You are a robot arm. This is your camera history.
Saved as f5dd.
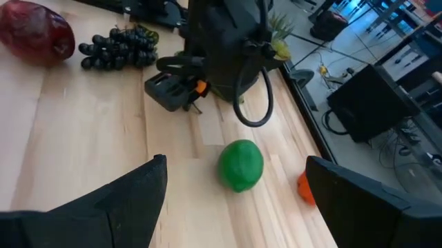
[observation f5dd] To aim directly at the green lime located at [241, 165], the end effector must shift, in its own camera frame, down.
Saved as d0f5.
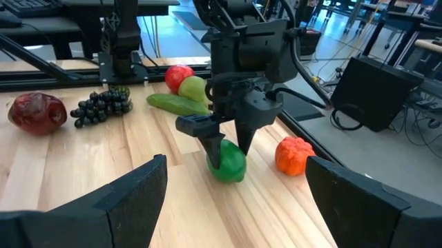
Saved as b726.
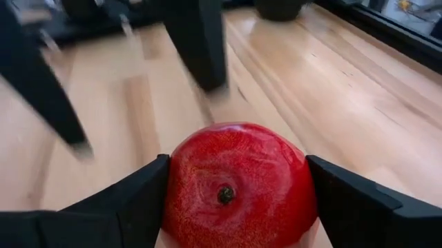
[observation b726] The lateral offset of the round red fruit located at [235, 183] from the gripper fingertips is 0.5cm to the left.
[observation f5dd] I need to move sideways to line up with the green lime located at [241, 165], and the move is 2.0cm to the right.
